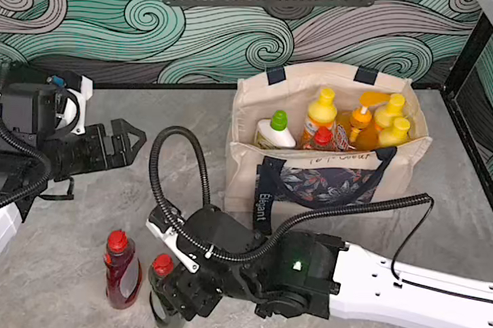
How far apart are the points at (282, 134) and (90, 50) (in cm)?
54.2
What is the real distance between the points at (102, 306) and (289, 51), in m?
0.721
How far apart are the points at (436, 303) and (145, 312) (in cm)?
55.2
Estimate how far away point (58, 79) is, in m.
0.690
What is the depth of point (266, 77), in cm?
92.0
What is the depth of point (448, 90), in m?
1.263
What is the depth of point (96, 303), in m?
0.889
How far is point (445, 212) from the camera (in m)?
1.014
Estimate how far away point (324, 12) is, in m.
1.129
